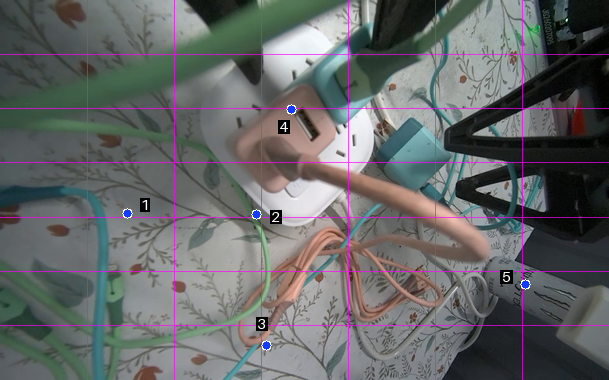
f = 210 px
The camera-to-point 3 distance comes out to 188 millimetres.
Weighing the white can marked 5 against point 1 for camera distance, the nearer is point 1.
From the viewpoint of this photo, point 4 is 83 millimetres away.
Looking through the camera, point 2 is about 162 millimetres away.
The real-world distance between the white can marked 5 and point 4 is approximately 383 millimetres.
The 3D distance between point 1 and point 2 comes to 77 millimetres.
